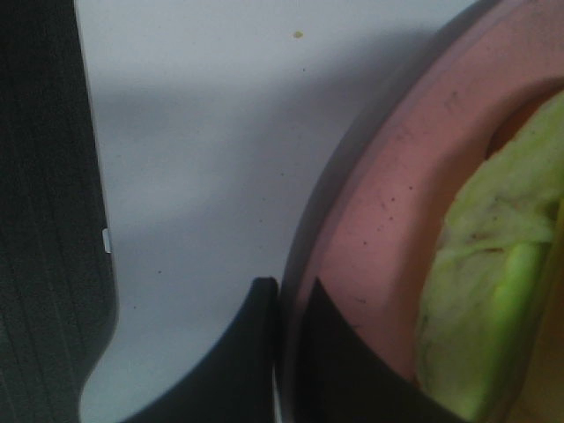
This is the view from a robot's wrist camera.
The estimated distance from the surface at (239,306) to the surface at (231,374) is 0.17 m.
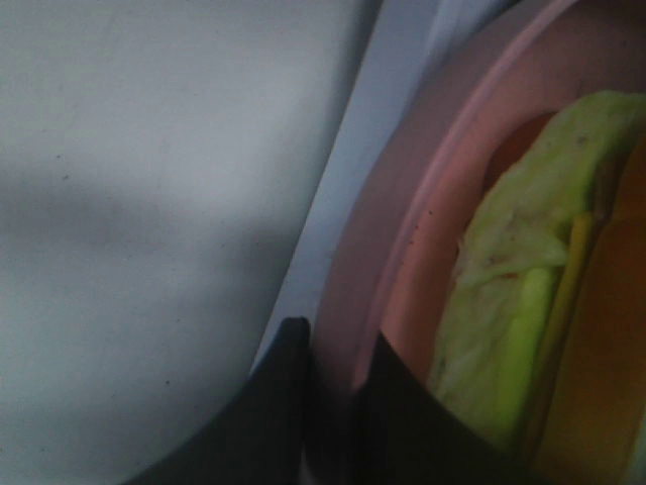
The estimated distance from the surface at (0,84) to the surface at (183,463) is 0.12 m.
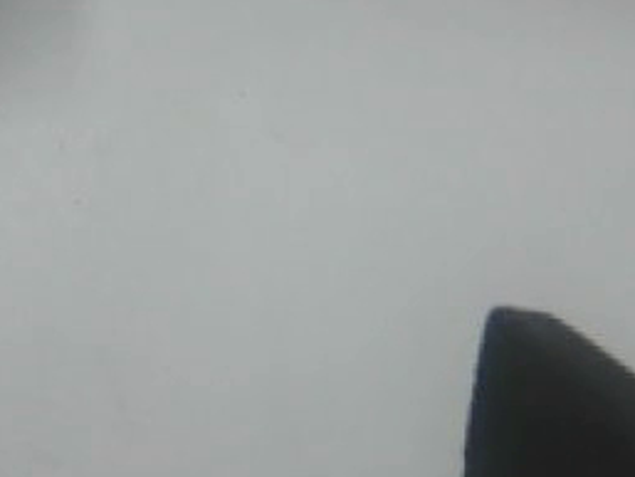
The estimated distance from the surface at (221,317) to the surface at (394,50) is 0.19 m.
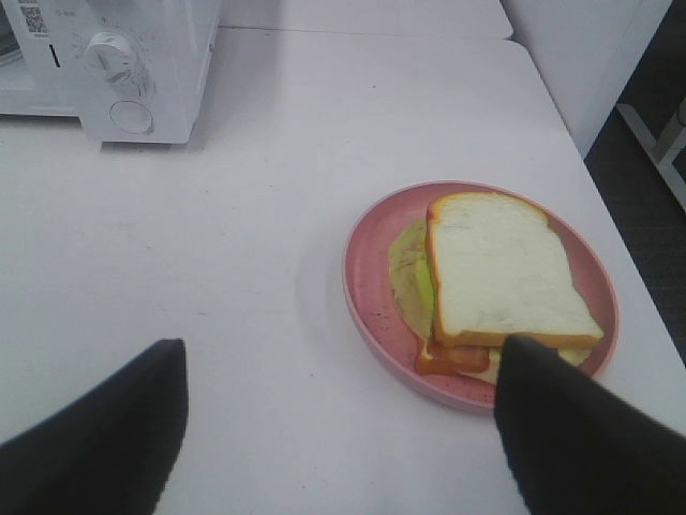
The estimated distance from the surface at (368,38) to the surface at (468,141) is 0.22 m.
